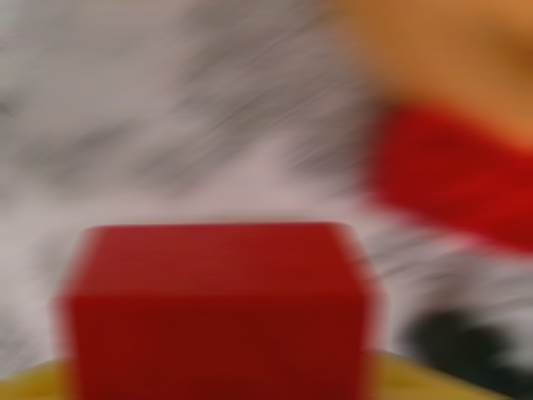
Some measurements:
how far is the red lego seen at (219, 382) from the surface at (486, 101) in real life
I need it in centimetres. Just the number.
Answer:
11.4
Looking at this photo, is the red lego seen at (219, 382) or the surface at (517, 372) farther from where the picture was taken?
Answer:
surface at (517, 372)
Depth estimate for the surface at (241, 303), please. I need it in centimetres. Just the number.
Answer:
6.2
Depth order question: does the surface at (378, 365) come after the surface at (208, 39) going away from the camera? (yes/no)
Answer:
No.
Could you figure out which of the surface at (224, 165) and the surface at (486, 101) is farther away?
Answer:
surface at (224, 165)
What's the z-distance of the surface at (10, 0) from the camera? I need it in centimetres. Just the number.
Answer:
16.4
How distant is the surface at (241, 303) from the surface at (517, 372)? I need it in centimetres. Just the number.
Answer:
14.7
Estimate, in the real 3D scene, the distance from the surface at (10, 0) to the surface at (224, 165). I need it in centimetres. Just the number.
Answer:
7.3
